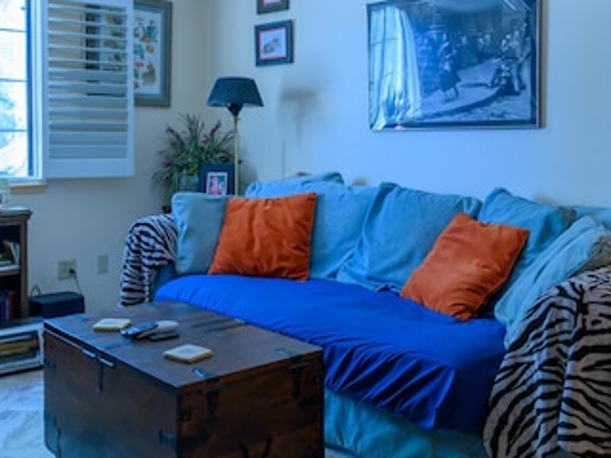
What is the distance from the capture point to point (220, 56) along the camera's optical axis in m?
4.81

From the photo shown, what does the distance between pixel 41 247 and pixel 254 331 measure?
2258 millimetres

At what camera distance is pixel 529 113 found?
321 cm

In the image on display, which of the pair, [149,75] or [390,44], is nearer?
[390,44]

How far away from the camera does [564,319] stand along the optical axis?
81.3 inches

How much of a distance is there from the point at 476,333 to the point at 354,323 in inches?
16.6

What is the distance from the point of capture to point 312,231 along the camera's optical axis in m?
3.64

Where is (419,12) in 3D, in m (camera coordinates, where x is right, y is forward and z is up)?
(0.52, 3.59, 1.00)

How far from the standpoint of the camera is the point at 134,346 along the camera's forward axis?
2.22 m

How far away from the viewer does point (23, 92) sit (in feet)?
14.0

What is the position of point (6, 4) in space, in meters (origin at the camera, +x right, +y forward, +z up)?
(-1.63, 4.17, 1.22)

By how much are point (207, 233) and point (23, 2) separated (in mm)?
1760

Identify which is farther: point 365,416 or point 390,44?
point 390,44

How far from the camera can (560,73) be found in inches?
123

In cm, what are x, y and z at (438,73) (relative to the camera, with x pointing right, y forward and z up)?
(60, 353, 70)

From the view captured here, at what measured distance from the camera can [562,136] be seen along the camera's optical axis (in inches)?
123

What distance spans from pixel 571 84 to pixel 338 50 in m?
1.33

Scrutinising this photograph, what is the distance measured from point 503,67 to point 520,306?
1265 millimetres

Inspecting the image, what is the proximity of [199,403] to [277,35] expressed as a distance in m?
2.88

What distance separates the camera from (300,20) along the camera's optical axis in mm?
4234

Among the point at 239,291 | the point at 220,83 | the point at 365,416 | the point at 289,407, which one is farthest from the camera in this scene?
the point at 220,83

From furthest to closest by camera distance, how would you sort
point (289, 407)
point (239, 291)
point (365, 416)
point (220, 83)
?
point (220, 83) > point (239, 291) > point (365, 416) > point (289, 407)

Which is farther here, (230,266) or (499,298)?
(230,266)
